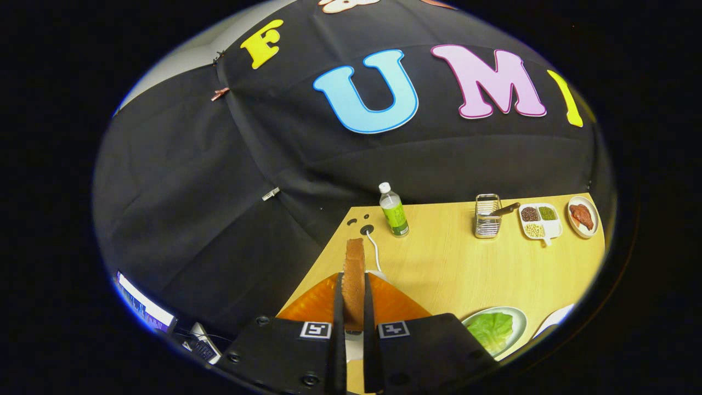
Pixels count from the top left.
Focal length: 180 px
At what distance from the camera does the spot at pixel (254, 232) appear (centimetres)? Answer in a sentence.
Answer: The z-distance from the camera to the spot at pixel (254, 232) is 74.0 cm.
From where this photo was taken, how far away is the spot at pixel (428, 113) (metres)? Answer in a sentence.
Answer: The estimated depth of the spot at pixel (428, 113) from the camera is 0.456 m.
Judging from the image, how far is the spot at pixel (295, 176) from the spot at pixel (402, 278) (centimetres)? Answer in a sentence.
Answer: Measured in 3D, the distance from the spot at pixel (295, 176) to the spot at pixel (402, 278) is 69.0 cm.
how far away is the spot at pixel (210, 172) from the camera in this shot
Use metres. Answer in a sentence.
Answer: The z-distance from the camera to the spot at pixel (210, 172) is 0.610 m.
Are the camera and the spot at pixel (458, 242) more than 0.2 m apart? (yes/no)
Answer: yes
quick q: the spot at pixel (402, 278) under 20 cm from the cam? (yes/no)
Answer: no
